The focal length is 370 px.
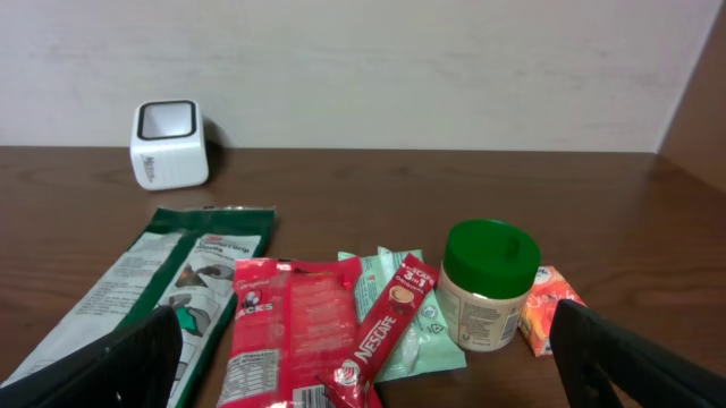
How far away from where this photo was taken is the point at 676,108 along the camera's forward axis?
23.21 inches

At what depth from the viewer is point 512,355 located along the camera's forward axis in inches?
11.09

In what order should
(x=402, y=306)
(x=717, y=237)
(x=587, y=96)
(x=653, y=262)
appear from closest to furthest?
(x=402, y=306) → (x=653, y=262) → (x=717, y=237) → (x=587, y=96)

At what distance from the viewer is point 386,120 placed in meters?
0.59

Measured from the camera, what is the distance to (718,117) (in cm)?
52.5

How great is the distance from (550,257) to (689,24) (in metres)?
0.44

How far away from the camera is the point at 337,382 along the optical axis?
0.738 feet

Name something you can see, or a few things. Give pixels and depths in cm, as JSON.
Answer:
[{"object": "red packet", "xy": [278, 329], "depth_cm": 26.0}, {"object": "scanner", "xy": [168, 143], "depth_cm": 46.0}]

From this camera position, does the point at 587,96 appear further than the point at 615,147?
No

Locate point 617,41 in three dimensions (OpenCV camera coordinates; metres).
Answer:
(0.381, -0.238, 0.538)

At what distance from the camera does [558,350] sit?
0.09m

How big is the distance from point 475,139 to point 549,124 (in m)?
0.12

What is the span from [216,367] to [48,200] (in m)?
0.37

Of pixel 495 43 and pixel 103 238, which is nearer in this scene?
pixel 103 238

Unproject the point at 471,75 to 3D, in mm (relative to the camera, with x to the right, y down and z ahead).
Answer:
(170, -194, 559)

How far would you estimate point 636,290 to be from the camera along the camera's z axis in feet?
1.13

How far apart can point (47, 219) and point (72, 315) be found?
203 millimetres

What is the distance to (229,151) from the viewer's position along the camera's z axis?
1.957ft
